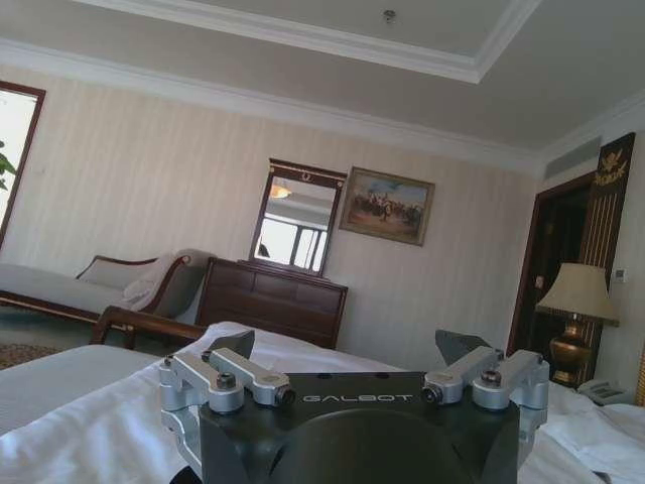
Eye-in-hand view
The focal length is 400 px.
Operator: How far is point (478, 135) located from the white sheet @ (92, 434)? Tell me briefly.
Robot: Straight line: 3.80 meters.
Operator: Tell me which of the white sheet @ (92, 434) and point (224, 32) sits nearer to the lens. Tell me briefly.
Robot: It looks like the white sheet @ (92, 434) is nearer.
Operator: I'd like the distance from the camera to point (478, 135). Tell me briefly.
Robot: Looks like 3.68 meters.
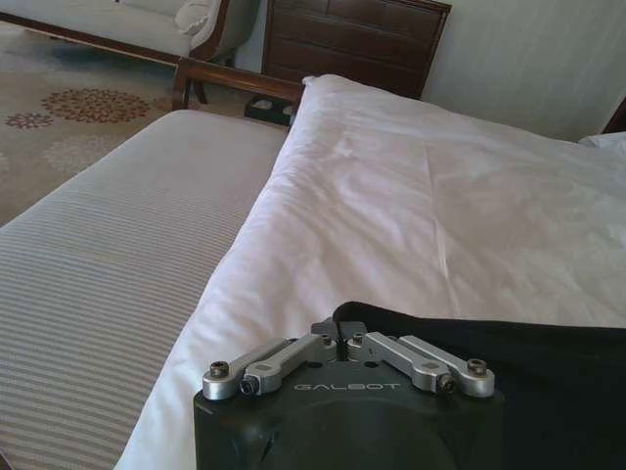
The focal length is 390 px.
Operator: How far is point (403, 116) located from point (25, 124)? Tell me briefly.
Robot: Straight line: 1.96 meters.
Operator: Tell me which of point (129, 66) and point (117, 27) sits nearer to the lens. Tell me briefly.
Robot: It looks like point (117, 27) is nearer.
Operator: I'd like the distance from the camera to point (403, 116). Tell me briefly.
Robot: Looks like 1.13 meters.
